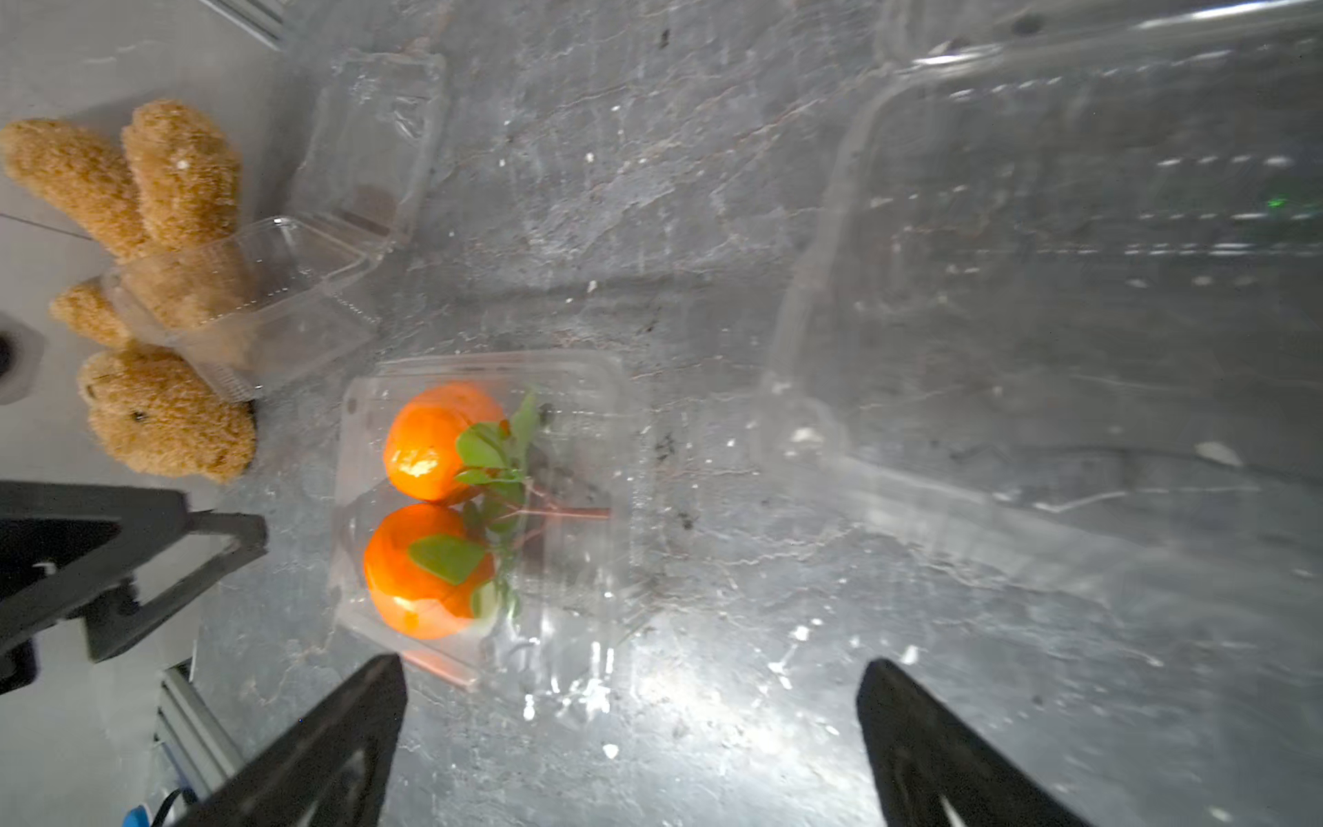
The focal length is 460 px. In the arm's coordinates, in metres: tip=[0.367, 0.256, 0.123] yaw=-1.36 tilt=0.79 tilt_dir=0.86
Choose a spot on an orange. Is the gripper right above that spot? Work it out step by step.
Orange: at (424, 607)
Going straight down, the gripper lands at: (781, 583)
Offset right in the image ≈ -0.138 m
Offset up in the image ≈ -0.013 m
Image right, in the arm's axes = (cos(yaw), sin(yaw)) = (cos(-1.36), sin(-1.36)) = (0.209, -0.978)
Image up, in the arm's axes = (-sin(yaw), cos(yaw)) = (0.978, 0.209)
Move = offset right × image right + offset up × image up = -0.138 × (0.209, -0.978) + (-0.013) × (0.978, 0.209) = (-0.042, 0.132) m
Target = tip + move = (0.367, 0.256) + (-0.042, 0.132) = (0.325, 0.388) m
Distance to move = √((-0.042)² + 0.132²) = 0.139 m
Lined up (within 0.02 m)? 0.139 ≥ 0.02, so no
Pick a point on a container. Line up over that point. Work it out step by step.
Container: at (535, 650)
Going straight down, the gripper lands at: (781, 583)
Offset right in the image ≈ -0.134 m
Offset up in the image ≈ -0.047 m
Image right, in the arm's axes = (cos(yaw), sin(yaw)) = (cos(-1.36), sin(-1.36)) = (0.209, -0.978)
Image up, in the arm's axes = (-sin(yaw), cos(yaw)) = (0.978, 0.209)
Move = offset right × image right + offset up × image up = -0.134 × (0.209, -0.978) + (-0.047) × (0.978, 0.209) = (-0.074, 0.121) m
Target = tip + move = (0.367, 0.256) + (-0.074, 0.121) = (0.293, 0.377) m
Distance to move = √((-0.074)² + 0.121²) = 0.142 m
Lined up to begin with (within 0.02 m)? 0.142 ≥ 0.02, so no
